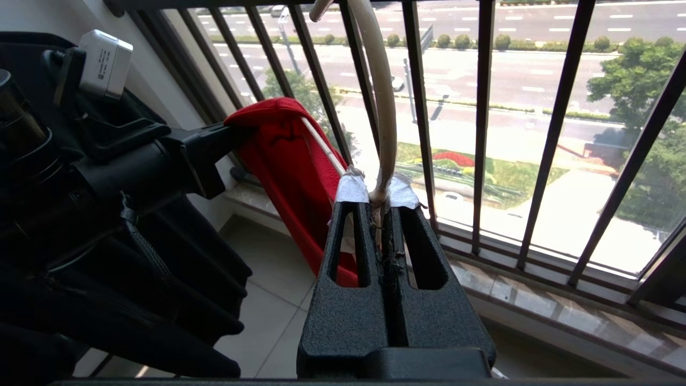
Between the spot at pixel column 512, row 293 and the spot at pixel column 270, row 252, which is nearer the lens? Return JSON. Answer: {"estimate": "spot at pixel column 512, row 293"}
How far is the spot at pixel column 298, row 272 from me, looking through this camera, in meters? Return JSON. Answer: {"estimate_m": 1.58}
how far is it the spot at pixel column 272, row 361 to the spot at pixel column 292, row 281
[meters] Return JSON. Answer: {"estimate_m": 0.33}
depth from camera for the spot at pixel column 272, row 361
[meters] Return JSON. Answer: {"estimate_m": 1.38}
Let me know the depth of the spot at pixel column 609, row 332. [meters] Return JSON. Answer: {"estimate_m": 0.86}
